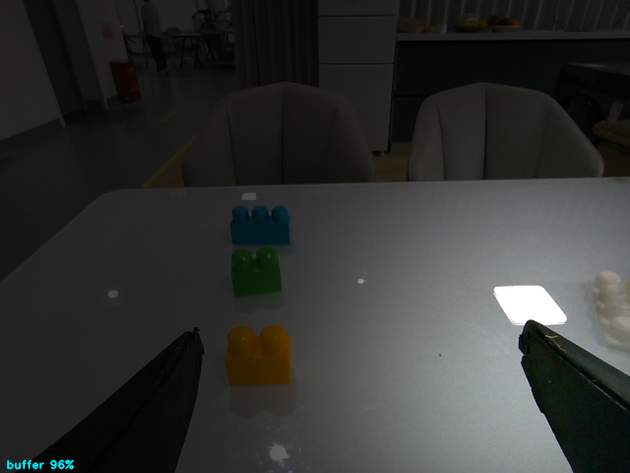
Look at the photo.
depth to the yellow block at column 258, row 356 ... 37.8 centimeters.
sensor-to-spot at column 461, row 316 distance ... 48.4 centimeters.
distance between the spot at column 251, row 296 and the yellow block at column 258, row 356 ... 15.9 centimeters.
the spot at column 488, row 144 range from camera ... 103.5 centimeters.
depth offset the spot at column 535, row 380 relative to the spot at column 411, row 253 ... -52.3 centimeters.
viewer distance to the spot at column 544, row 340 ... 9.0 centimeters.
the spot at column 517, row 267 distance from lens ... 57.4 centimeters.
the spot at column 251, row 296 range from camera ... 53.0 centimeters.
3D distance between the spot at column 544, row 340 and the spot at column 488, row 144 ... 106.7 centimeters.
